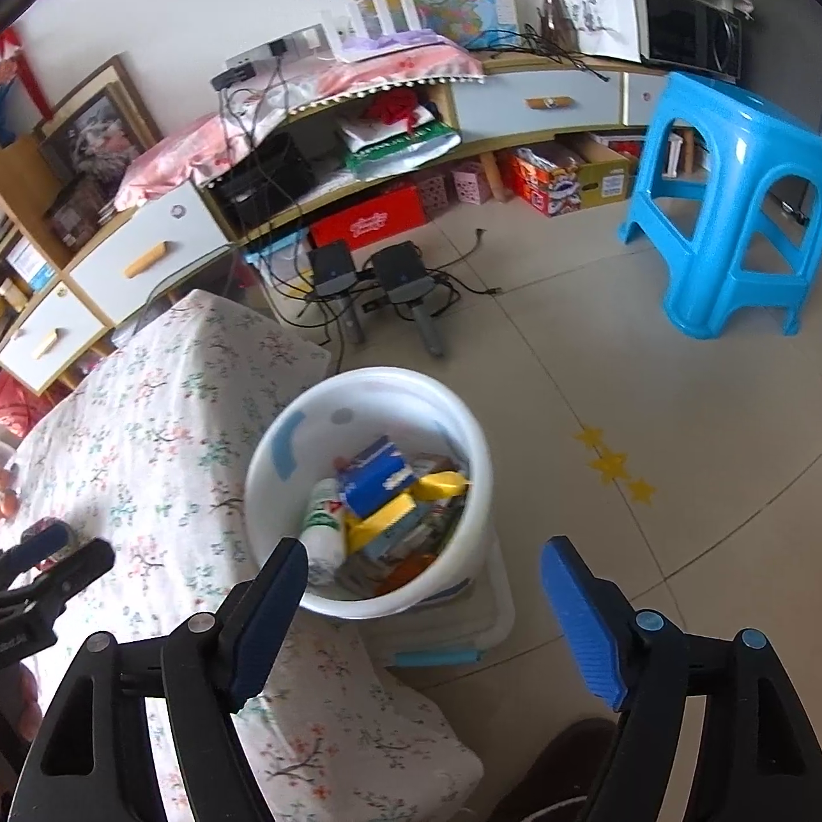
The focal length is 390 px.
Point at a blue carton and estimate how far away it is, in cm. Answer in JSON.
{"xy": [375, 475], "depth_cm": 29.9}
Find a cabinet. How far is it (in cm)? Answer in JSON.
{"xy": [154, 248], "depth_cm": 61.7}
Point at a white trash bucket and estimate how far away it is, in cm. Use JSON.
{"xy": [474, 439], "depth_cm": 25.7}
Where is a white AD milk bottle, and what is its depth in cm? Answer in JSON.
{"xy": [324, 535], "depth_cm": 28.8}
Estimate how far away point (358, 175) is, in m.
0.674
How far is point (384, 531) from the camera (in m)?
0.299
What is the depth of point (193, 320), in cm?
39.4
